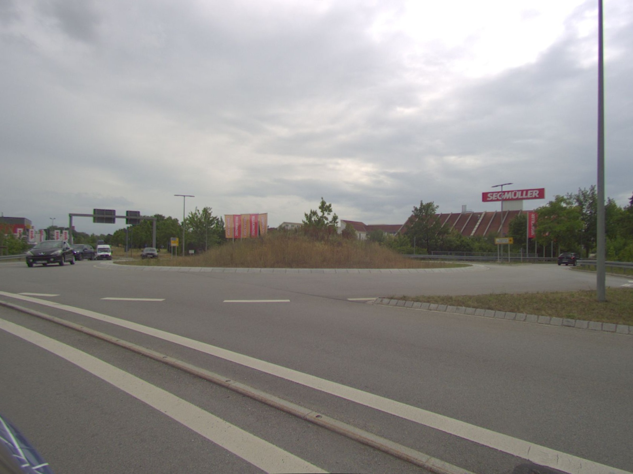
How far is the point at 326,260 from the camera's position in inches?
867

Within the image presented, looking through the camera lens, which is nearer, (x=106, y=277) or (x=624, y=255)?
(x=106, y=277)

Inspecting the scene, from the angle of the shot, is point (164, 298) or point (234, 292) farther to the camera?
point (234, 292)

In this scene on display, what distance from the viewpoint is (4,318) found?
7326 millimetres

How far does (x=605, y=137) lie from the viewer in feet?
29.5

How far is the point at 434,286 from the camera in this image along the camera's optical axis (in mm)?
12912

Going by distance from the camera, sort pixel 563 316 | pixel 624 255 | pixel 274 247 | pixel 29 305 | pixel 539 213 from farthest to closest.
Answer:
pixel 539 213
pixel 624 255
pixel 274 247
pixel 29 305
pixel 563 316

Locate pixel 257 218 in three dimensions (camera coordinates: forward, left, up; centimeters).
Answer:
(6672, 986, 307)

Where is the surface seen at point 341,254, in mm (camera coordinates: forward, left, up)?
(22469, -1430, -973)

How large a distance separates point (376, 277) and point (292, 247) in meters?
8.63

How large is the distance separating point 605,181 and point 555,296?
119 inches

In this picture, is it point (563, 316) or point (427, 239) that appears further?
point (427, 239)

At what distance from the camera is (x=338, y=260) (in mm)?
22002

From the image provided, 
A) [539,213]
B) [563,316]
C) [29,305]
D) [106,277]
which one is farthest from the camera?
[539,213]

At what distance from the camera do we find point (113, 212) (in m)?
62.0

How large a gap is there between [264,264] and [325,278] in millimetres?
6897

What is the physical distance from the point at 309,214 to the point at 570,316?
54952mm

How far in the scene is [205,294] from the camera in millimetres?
10524

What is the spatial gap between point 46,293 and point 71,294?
851 mm

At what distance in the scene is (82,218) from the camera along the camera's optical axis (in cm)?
5918

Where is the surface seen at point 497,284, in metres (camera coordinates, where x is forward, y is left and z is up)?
(14.24, -6.56, -1.69)

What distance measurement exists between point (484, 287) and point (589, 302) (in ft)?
13.7

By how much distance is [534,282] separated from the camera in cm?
1585
